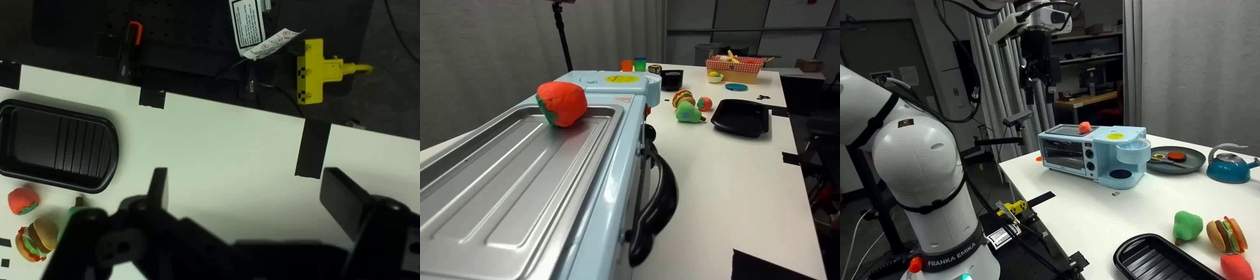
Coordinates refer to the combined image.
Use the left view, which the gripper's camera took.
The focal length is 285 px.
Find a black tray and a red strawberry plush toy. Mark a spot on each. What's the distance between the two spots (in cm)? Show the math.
Black tray: at (54, 144), depth ~ 57.7 cm
Red strawberry plush toy: at (23, 201), depth ~ 55.4 cm
Offset in the image plane ~ 12.1 cm
Depth offset = 57.7 - 55.4 = 2.3 cm
Distance = sqrt(offset in the image plane**2 + depth offset**2) = sqrt(12.1**2 + 2.3**2) = 12.3 cm
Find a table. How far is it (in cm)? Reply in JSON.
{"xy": [246, 186], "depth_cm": 57.3}
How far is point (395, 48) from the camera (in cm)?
122.6
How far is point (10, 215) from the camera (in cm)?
60.7
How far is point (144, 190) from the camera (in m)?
0.58
